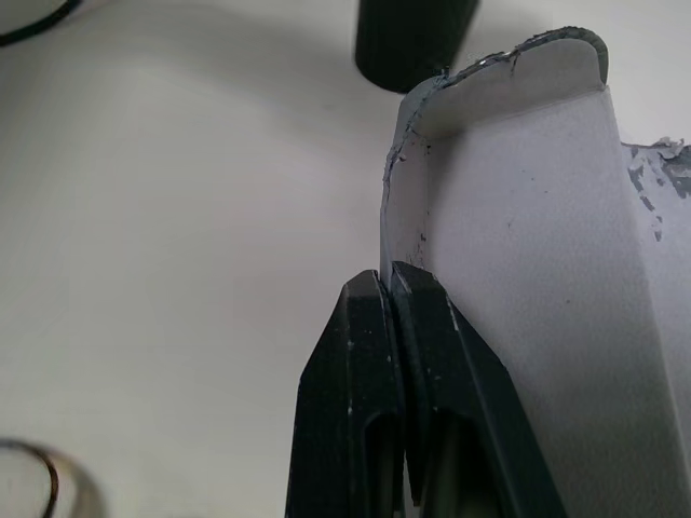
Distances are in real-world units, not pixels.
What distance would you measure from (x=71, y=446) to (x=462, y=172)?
15.2 centimetres

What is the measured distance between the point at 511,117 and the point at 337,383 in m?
0.096

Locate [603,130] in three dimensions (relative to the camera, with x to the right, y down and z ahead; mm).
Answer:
(71, -35, 114)

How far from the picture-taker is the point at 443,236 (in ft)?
0.363

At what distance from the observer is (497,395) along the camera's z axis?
0.199 ft

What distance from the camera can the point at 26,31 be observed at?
0.253 m

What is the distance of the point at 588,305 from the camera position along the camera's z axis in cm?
9.8

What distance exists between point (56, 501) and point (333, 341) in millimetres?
124

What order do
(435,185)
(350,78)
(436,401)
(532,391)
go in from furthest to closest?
(350,78) > (435,185) > (532,391) > (436,401)

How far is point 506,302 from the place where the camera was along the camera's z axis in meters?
0.099

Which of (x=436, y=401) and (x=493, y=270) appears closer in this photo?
(x=436, y=401)

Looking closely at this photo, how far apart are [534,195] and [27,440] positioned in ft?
0.573

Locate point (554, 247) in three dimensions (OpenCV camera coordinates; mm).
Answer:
(52, -3, 104)

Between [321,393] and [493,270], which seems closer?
[321,393]

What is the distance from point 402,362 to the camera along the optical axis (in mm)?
69

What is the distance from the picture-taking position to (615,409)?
0.088 m

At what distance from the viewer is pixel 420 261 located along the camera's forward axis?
106 millimetres

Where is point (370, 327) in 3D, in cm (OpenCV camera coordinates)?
(0.5, 1.1, 7.1)

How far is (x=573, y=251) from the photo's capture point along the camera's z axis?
10.3 cm

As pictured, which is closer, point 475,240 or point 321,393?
point 321,393

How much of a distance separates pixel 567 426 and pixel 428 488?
1.53 inches

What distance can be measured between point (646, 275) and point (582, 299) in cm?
1.7

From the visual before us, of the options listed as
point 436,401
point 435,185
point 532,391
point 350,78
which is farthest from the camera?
point 350,78
